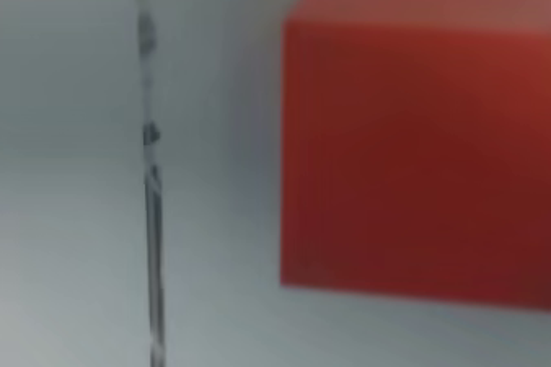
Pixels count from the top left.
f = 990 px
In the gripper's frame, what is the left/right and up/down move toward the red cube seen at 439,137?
Roughly 0.9 centimetres to the right and 2.0 centimetres up.

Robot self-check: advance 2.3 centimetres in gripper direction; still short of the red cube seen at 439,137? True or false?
false

